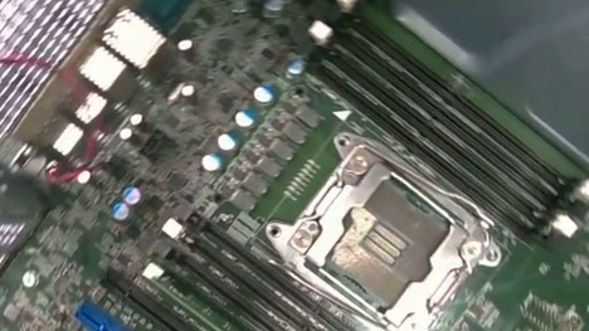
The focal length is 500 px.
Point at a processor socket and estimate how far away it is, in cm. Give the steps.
Pixel: (383, 242)
Edges: (341, 306), (426, 177)
Size in pixels = sqrt((426 - 341)^2 + (306 - 177)^2) = 154 px
Actual size: about 7.6 cm
Depth = focal length * actual size / size in pixels = 500 * 7.6 / 154 = 24.7 cm
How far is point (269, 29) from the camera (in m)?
0.245
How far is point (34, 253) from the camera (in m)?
0.247
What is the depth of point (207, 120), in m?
0.245
